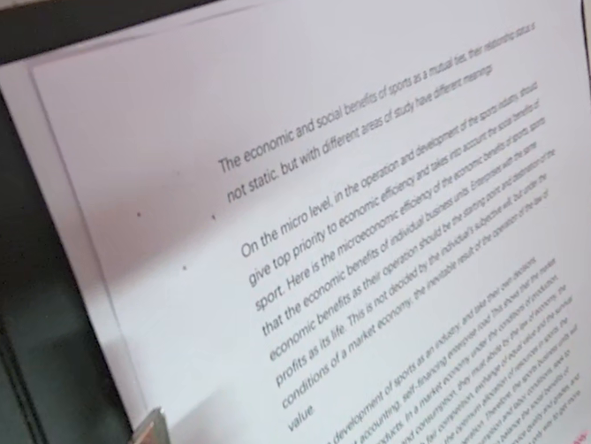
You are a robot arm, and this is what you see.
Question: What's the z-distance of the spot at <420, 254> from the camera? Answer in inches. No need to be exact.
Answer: ~7 in

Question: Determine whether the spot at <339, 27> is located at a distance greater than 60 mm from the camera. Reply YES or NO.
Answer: YES

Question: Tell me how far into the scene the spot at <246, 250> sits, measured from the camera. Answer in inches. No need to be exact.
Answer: ~5 in

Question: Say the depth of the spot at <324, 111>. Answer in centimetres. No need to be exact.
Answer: ~15 cm

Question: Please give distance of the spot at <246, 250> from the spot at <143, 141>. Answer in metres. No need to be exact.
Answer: ~0.04 m

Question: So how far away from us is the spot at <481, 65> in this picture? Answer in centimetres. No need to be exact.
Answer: ~20 cm

